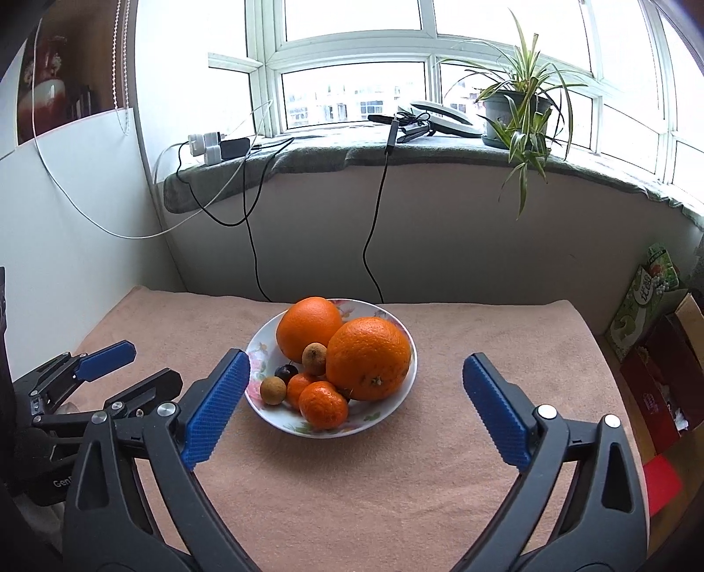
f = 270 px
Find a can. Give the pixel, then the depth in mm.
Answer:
Not in view.
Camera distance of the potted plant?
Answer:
284mm.
